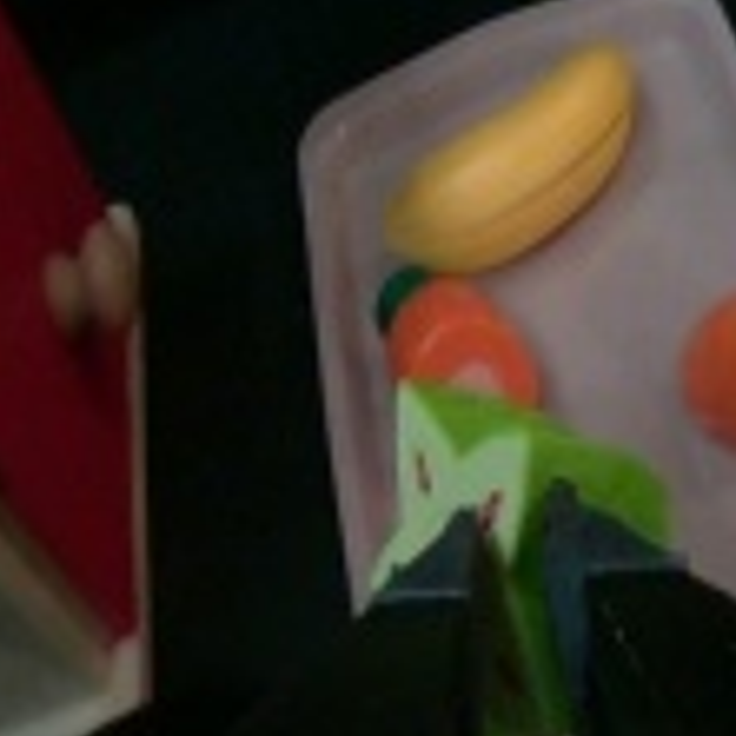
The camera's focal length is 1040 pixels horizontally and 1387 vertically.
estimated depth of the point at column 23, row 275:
27.9 cm
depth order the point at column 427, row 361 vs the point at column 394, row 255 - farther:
the point at column 394, row 255
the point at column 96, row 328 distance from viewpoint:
30.1 cm
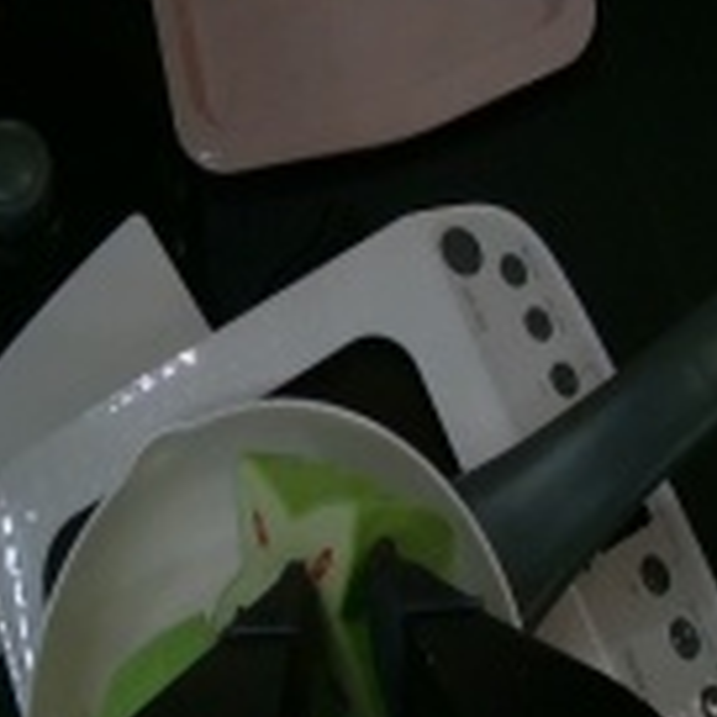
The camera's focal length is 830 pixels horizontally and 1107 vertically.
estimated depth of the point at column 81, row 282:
25.0 cm
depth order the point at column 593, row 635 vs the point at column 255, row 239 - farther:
the point at column 255, row 239
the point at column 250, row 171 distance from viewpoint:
28.5 cm
